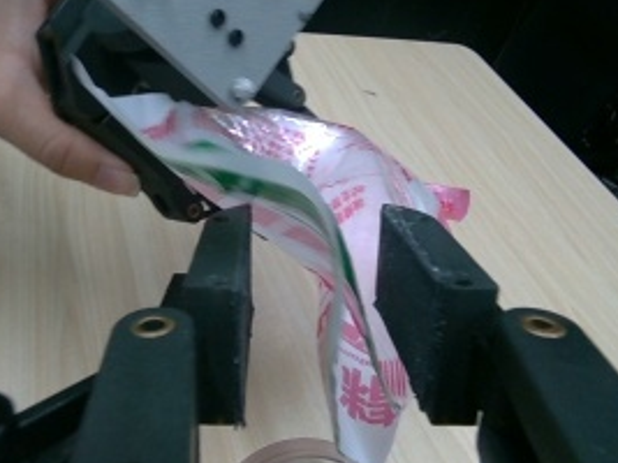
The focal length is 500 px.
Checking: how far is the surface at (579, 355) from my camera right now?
The surface at (579, 355) lies at roughly 6.6 cm from the camera.
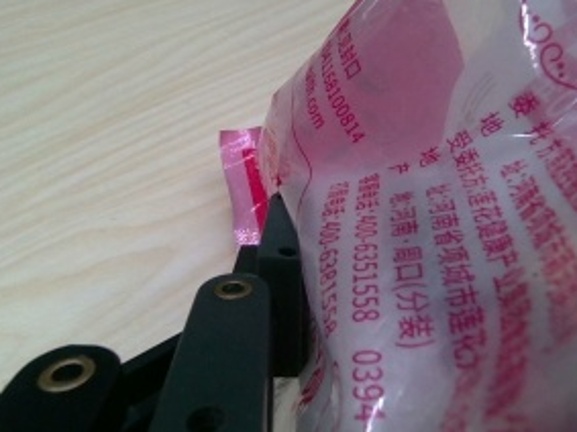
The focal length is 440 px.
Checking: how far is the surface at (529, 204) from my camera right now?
The surface at (529, 204) lies at roughly 7.5 cm from the camera.
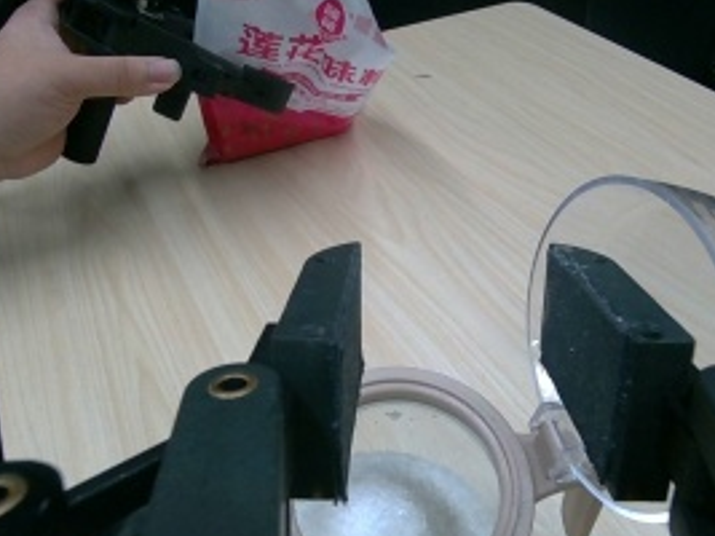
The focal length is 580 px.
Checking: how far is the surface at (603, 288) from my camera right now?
The surface at (603, 288) lies at roughly 8.4 cm from the camera.
